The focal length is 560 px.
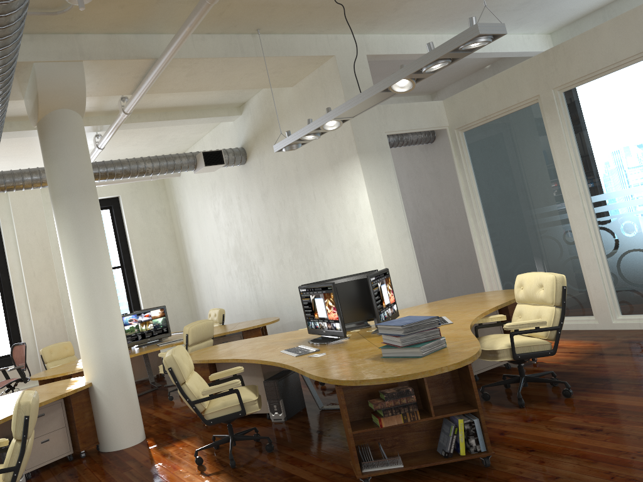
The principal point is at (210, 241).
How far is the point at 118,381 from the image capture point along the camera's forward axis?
19.4ft

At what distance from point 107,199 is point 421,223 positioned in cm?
730

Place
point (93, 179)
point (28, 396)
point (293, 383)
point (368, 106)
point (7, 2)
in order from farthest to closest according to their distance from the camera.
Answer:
1. point (93, 179)
2. point (293, 383)
3. point (368, 106)
4. point (28, 396)
5. point (7, 2)

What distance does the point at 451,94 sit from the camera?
11.4m

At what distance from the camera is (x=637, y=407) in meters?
4.03

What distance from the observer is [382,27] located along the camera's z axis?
7642 millimetres

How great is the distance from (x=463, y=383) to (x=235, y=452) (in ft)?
6.93

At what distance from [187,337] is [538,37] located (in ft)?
25.2

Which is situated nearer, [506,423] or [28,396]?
[28,396]

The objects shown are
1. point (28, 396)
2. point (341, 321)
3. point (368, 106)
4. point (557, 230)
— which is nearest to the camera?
point (28, 396)

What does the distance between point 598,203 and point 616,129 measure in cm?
86

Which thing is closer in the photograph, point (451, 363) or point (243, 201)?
point (451, 363)

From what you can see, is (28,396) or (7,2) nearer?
(7,2)

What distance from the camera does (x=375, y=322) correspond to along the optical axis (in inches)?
198

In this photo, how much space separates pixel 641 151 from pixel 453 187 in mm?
5687

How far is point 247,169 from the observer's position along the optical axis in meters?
10.0

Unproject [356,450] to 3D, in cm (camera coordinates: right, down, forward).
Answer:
(101, 145, 386)

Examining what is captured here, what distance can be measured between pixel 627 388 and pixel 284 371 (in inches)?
118

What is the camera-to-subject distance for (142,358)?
1007cm

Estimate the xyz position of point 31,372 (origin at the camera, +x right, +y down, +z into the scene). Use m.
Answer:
(-3.78, 2.79, 11.79)

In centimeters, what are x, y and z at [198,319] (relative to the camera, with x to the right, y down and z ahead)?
(-27, 184, 1312)

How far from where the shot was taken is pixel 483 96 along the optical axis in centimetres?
755

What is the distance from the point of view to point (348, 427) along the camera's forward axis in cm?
364
